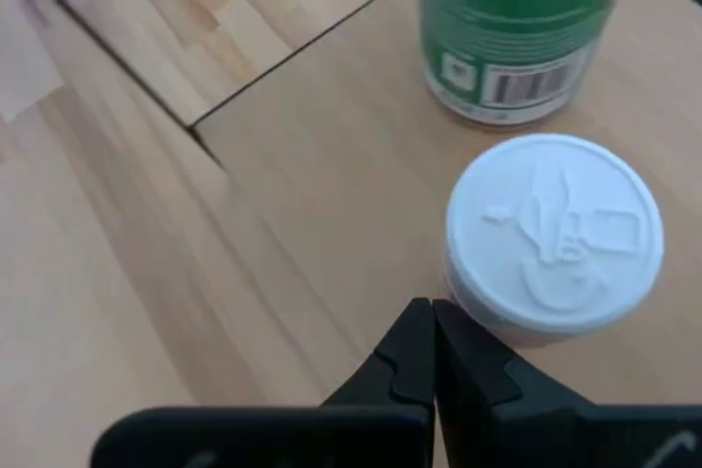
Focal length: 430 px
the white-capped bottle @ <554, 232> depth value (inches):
4
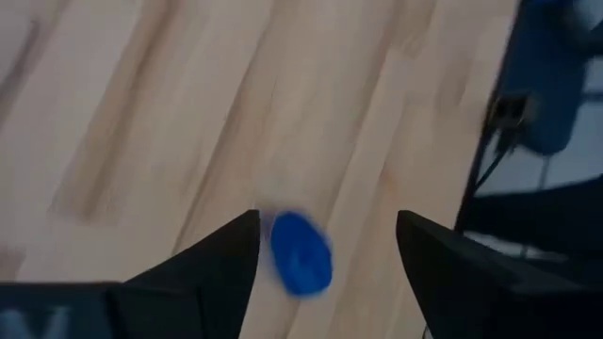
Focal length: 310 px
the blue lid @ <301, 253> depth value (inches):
8
